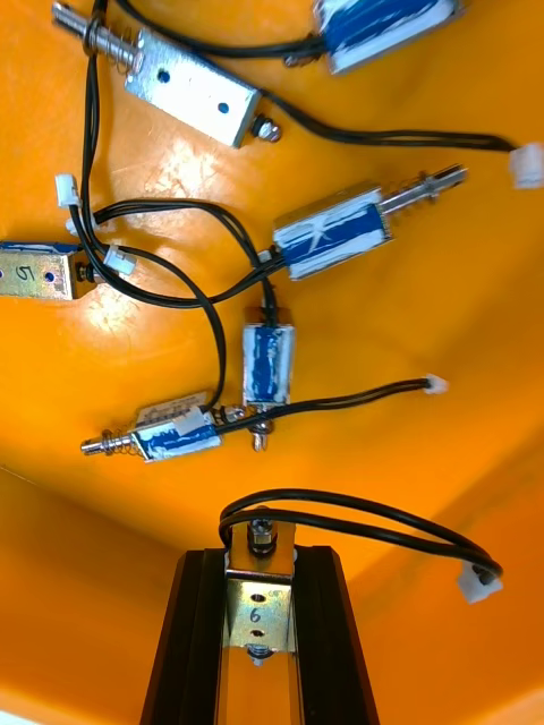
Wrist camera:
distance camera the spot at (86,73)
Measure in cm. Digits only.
11.0

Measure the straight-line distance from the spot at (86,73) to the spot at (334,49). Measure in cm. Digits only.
6.1

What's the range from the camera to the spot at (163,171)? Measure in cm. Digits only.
12.4

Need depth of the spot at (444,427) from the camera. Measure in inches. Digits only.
6.3

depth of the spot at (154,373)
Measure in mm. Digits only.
155

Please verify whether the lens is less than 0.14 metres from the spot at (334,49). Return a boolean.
true

